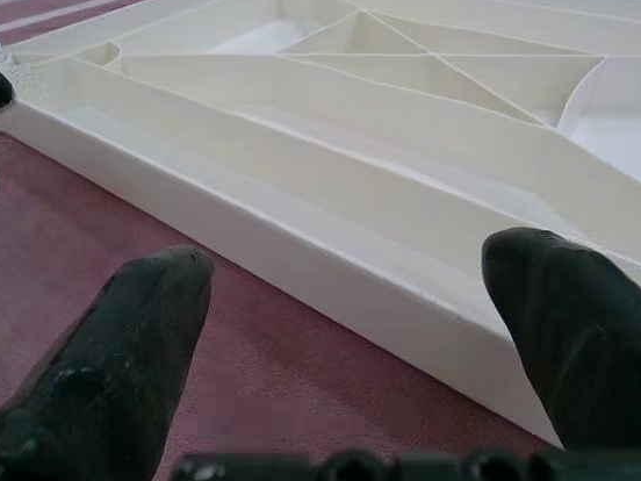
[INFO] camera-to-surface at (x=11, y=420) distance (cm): 5.5
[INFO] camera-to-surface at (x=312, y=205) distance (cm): 18.1
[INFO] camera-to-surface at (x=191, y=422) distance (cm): 13.0
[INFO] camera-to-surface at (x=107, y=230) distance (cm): 18.4
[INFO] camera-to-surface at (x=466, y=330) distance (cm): 11.0
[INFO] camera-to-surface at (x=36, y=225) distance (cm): 19.5
